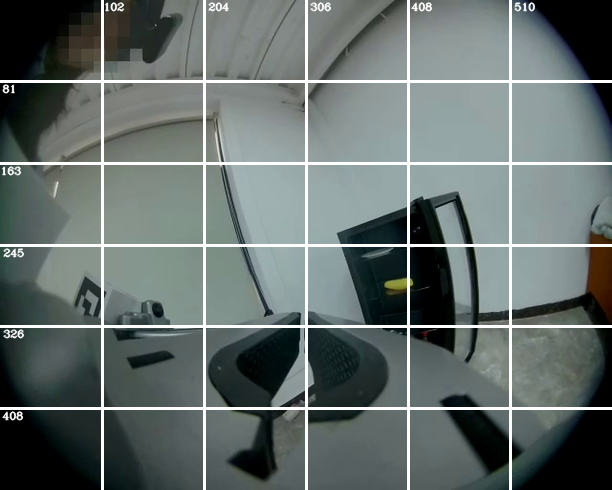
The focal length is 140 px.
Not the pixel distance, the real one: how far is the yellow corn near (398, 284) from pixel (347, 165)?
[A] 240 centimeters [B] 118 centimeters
B
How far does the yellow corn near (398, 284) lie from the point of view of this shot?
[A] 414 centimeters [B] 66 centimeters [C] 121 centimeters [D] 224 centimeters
B
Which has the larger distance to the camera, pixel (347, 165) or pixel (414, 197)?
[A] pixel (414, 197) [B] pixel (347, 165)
B
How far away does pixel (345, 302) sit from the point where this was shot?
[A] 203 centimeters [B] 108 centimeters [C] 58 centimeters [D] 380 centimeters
B
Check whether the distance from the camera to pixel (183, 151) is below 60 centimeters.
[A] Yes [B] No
B
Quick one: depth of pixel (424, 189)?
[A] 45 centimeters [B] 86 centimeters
B
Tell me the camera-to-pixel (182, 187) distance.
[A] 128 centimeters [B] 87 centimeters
B
